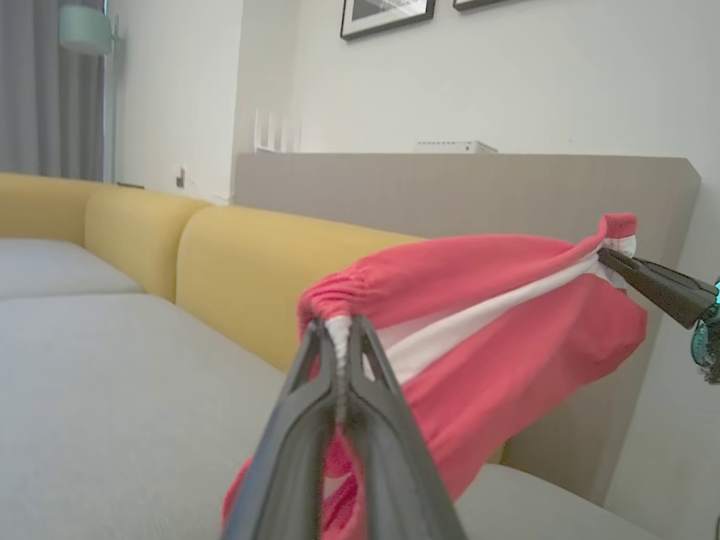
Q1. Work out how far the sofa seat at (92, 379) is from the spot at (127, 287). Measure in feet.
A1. 2.6 feet.

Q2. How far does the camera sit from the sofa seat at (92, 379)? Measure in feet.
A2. 2.4 feet.

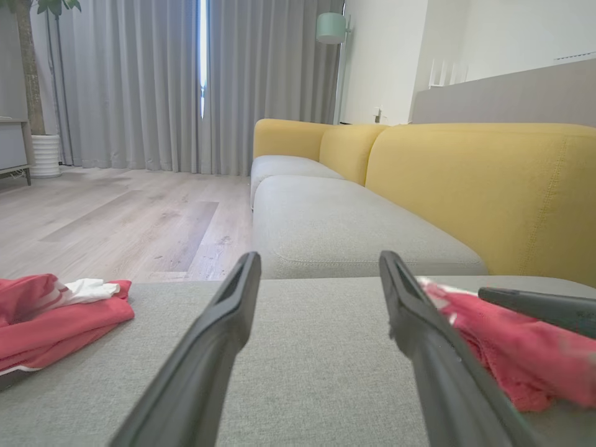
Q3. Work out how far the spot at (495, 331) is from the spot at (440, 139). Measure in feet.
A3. 3.2 feet.

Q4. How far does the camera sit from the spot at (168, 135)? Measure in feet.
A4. 11.6 feet.

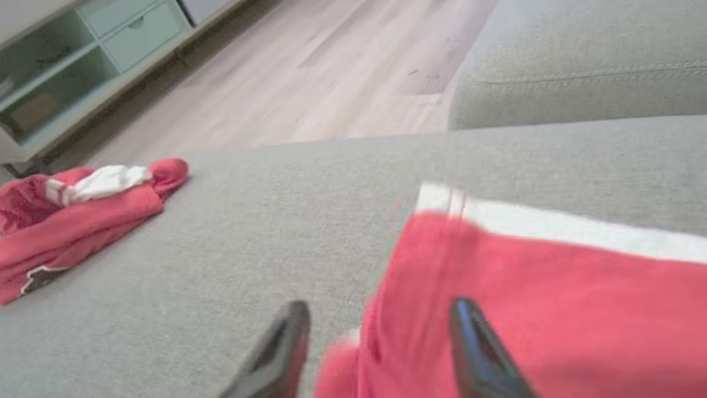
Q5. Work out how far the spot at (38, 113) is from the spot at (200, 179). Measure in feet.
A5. 6.5 feet.

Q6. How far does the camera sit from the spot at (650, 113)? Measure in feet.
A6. 1.3 feet.

